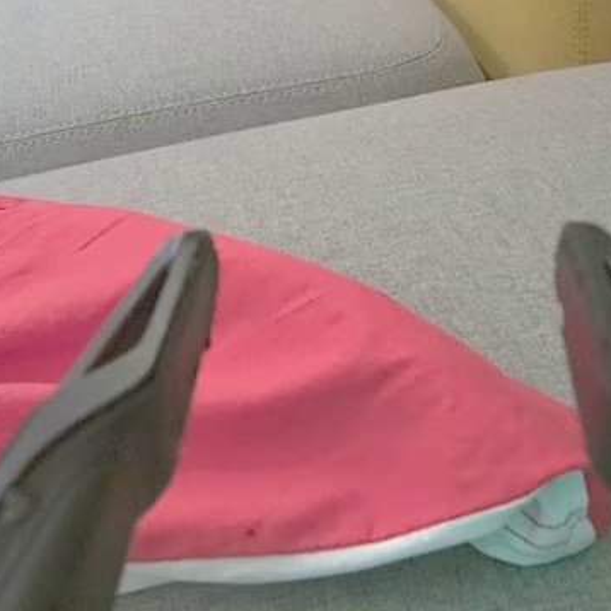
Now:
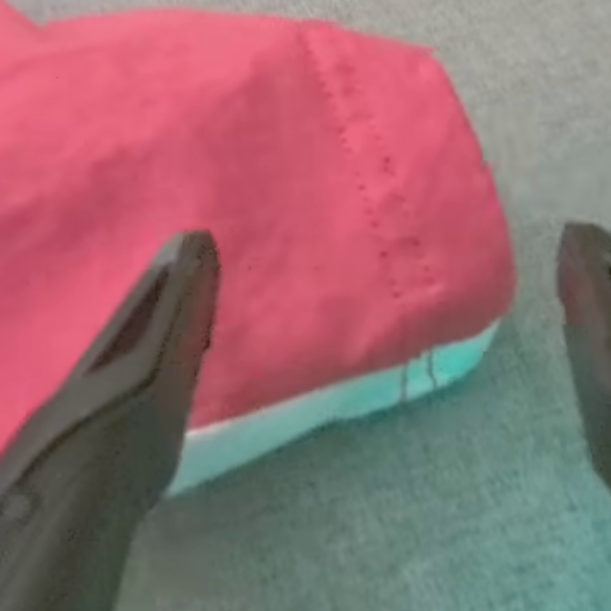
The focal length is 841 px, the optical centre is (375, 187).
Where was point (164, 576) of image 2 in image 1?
out of view
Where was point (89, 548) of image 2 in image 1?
on the gripper
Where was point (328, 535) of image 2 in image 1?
out of view
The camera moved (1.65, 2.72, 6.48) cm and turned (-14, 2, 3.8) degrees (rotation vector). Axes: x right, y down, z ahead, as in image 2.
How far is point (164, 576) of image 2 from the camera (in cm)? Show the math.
In image 1: out of view, so can't triangulate
Depth ≈ 12.1 cm
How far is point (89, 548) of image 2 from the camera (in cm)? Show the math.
In image 1: it moves with the camera, so can't triangulate
Depth ≈ 7.3 cm
